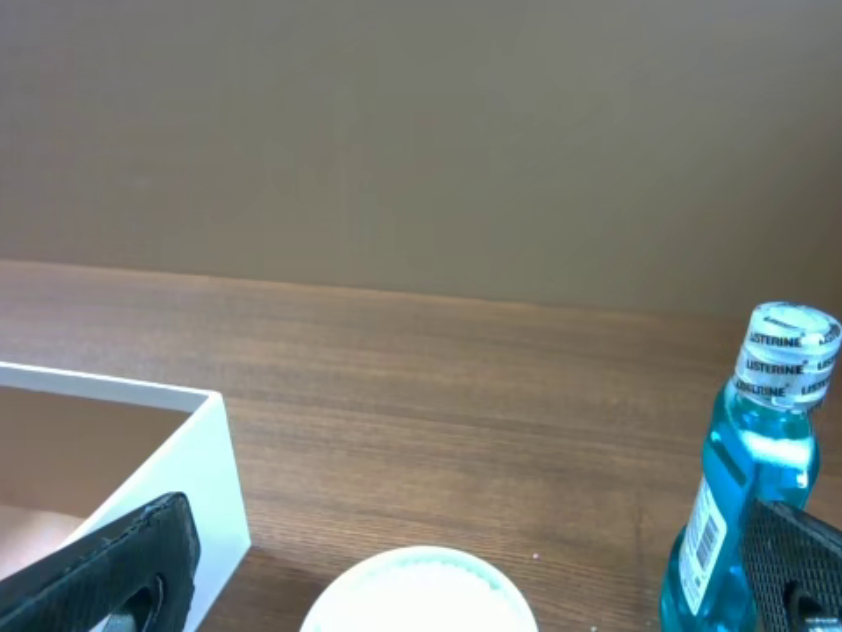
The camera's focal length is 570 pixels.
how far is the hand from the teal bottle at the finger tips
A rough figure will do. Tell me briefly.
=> The fingertips are 6 inches from the teal bottle.
